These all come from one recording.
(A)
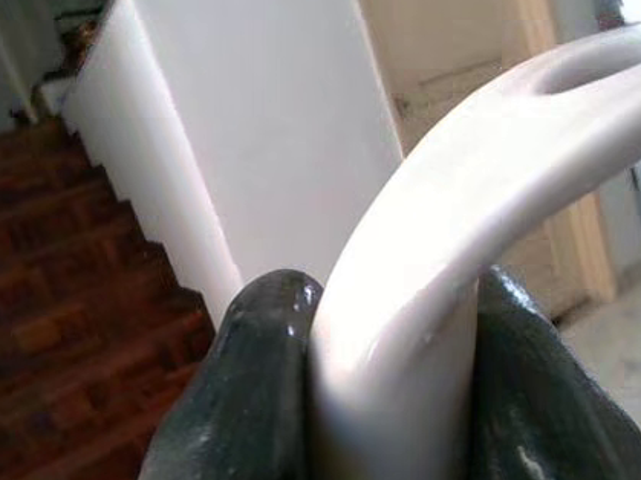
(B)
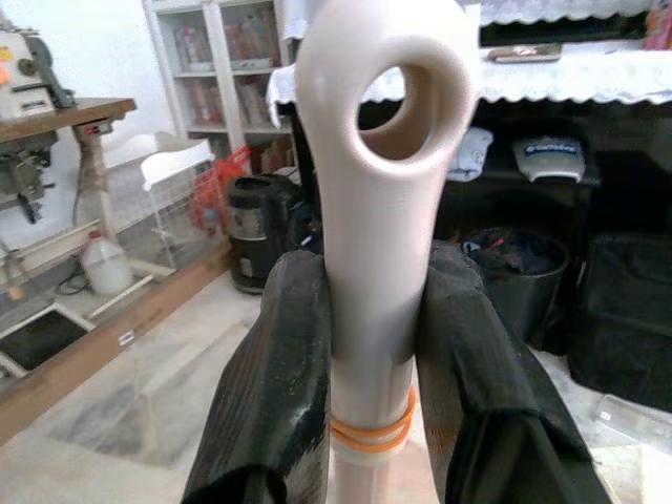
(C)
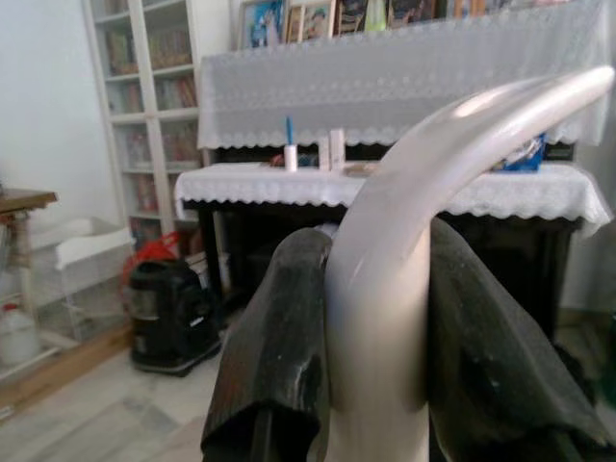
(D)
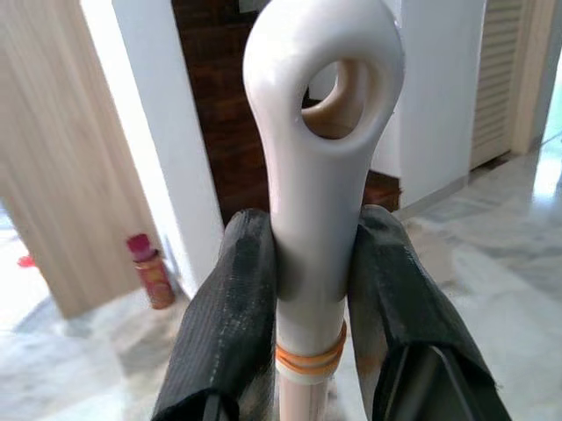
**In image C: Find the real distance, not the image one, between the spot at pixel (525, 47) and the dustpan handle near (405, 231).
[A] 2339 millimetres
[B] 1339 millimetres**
[B]

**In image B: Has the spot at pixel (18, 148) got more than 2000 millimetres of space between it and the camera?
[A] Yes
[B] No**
[B]

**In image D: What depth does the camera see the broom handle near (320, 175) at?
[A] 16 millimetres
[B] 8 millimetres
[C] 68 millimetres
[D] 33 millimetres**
[C]

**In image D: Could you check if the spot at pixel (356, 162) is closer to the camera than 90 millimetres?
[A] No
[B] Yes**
[B]

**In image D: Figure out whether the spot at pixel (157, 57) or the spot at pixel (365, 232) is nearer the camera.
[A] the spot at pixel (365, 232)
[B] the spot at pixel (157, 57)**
[A]

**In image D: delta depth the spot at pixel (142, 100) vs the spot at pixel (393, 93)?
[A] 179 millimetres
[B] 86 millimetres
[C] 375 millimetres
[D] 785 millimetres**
[D]

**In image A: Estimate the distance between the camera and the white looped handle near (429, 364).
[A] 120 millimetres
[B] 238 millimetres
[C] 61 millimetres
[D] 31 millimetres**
[C]

